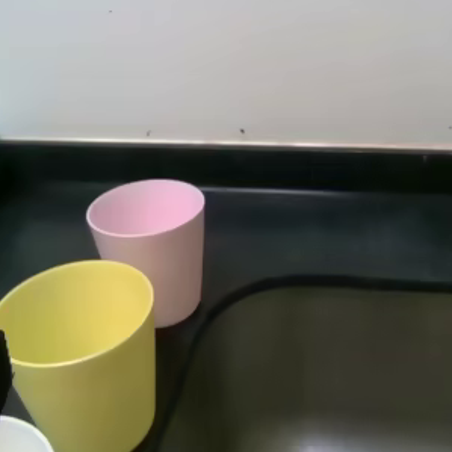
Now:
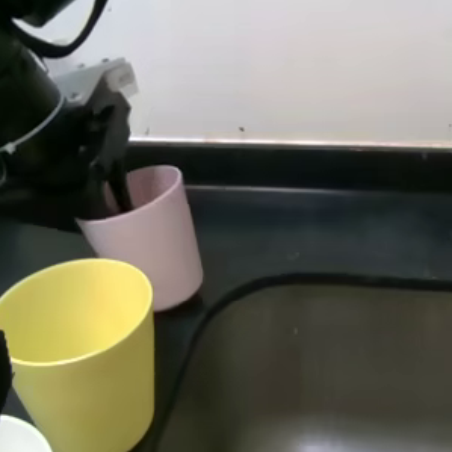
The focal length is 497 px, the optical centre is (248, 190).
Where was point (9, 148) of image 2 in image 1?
moved
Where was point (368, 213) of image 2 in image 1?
[368, 215]
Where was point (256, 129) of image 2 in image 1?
[257, 131]
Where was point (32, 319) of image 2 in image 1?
[33, 320]
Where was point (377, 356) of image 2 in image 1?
[377, 357]
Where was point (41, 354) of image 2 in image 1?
[41, 355]
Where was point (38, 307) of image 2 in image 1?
[40, 308]
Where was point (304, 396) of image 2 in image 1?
[305, 398]
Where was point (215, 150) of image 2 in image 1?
[216, 152]
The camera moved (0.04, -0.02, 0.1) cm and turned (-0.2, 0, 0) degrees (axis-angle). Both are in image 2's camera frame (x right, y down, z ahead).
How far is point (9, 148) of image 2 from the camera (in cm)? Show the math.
Match in image 1: it moved, so can't triangulate
Depth by eye: about 26.2 cm
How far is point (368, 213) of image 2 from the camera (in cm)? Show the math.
Match in image 1: (368, 215)
Lens distortion: small
With the camera's turn undone = (368, 215) rotated by (0.2, 0, 0) degrees = (368, 213)
Disparity in x = 368 - 368 = 0 px, too small to triangulate
Depth by eye: about 44.6 cm
